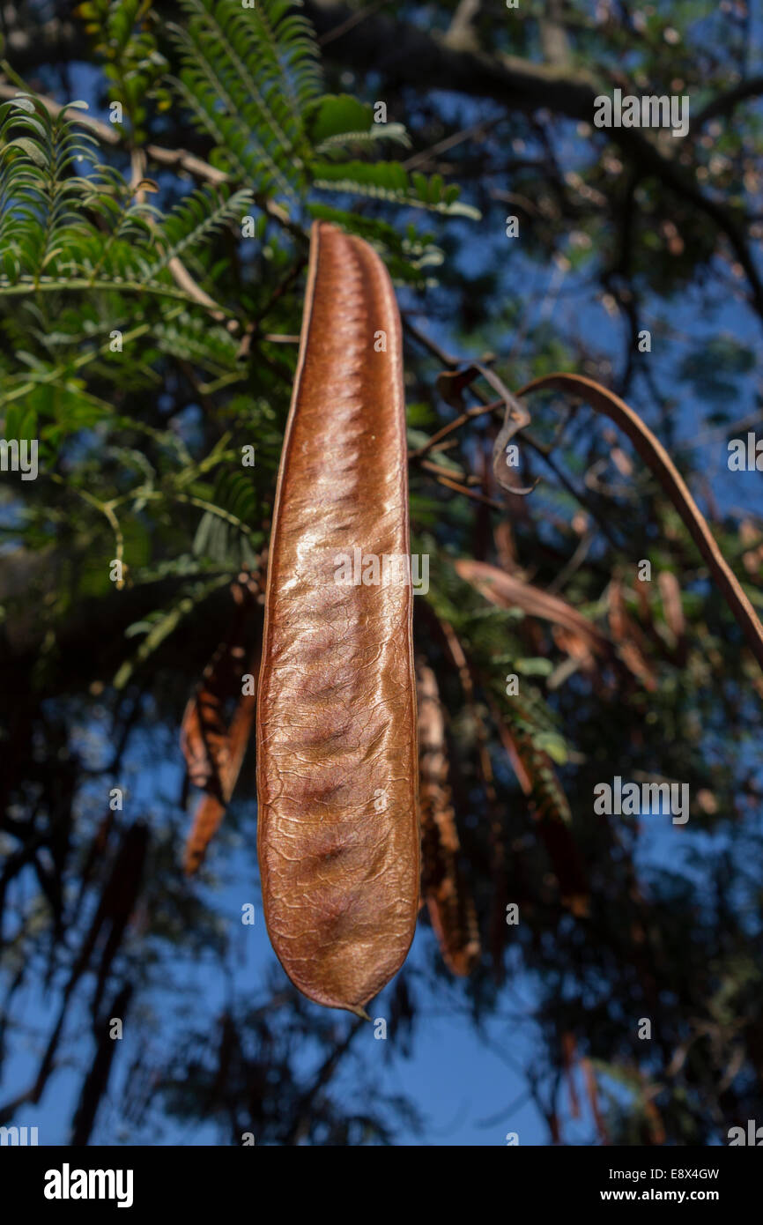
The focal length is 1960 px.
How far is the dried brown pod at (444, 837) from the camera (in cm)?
39.1
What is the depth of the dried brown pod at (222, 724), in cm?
38.2
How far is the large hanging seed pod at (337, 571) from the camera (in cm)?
25.8
